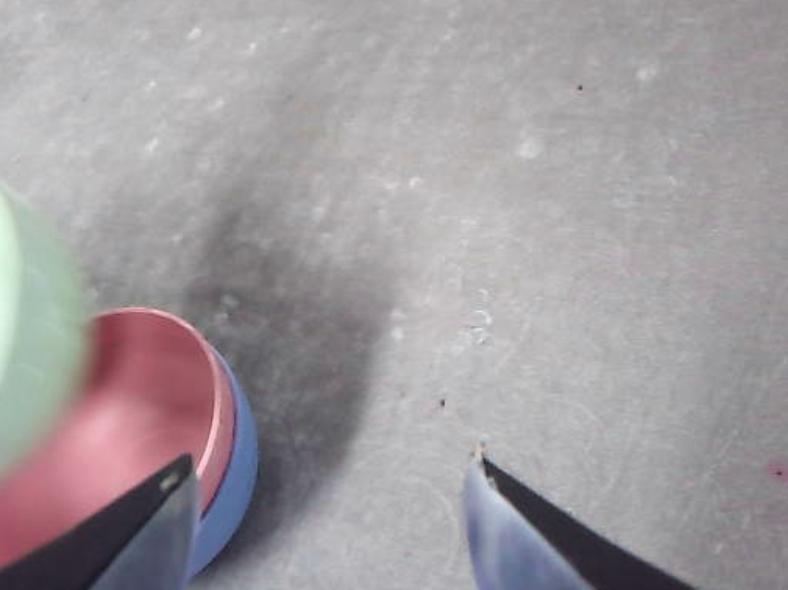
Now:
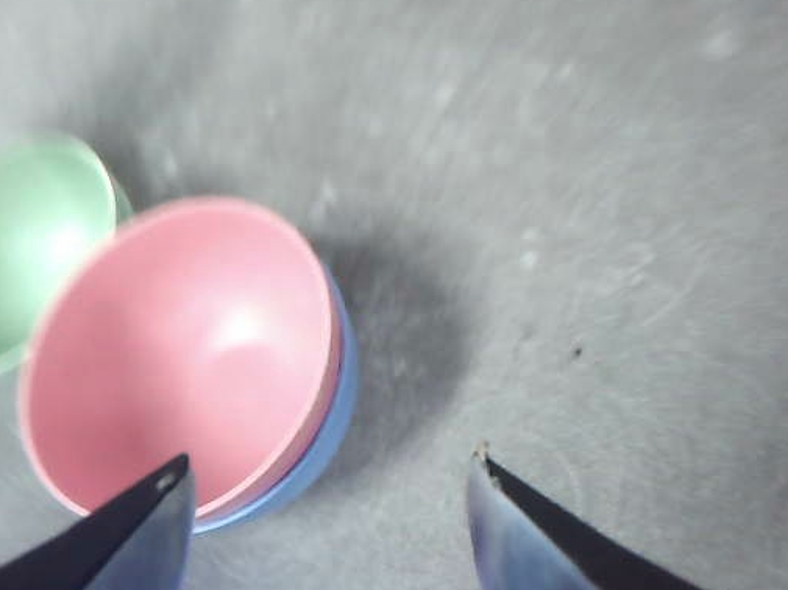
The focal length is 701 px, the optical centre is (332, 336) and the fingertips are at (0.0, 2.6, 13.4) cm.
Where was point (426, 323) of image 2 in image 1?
[319, 397]
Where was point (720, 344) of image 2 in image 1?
[551, 379]
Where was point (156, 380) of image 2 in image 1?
[78, 481]
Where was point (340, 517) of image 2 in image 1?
[257, 579]
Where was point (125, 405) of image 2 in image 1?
[50, 507]
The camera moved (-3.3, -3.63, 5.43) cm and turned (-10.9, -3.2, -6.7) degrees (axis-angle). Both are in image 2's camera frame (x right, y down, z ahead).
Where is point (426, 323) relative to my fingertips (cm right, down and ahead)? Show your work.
Match in image 1: (319, 397)
Lens distortion: small
With the camera's turn undone = (319, 397) rotated by (10.9, 3.2, 6.7) degrees = (359, 264)
Parallax in x = 359 - 426 = -67 px
Pixels from centre = 359 - 332 = 27 px
Depth = (focal length × move right - pixels from centre × move ahead) / parallax = (701 × (-3.3) - 27 × 5.43) / (-67) = (-2313.3 - 146.61) / (-67) = -2459.91 / (-67) = 36.7 cm
Right of the camera = (x - centre x) × depth / focal length = (426 - 332) × 36.7 / 701 = 4.9 cm
Down from the camera = (y - centre y) × depth / focal length = (323 - 336) × 36.7 / 701 = -0.7 cm
From the fingertips = (right, down, depth) - fingertips = (4.9, -0.7, 36.7) - (0.0, 2.6, 13.4) = (4.9, -3.3, 23.3) cm
Between the fingers? no
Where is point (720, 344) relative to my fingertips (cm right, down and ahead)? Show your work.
Match in image 1: (551, 379)
Lens distortion: small
With the camera's turn undone = (551, 379) rotated by (10.9, 3.2, 6.7) degrees = (597, 273)
Parallax in x = 597 - 720 = -123 px
Pixels from centre = 597 - 332 = 265 px
Depth = (focal length × move right - pixels from centre × move ahead) / parallax = (701 × (-3.3) - 265 × 5.43) / (-123) = (-2313.3 - 1438.95) / (-123) = -3752.25 / (-123) = 30.5 cm
Right of the camera ≈ 16.7 cm
Down from the camera ≈ 0.3 cm
From the fingertips = (right, down, depth) - fingertips = (16.7, 0.3, 30.5) - (0.0, 2.6, 13.4) = (16.7, -2.3, 17.1) cm
Between the fingers? no
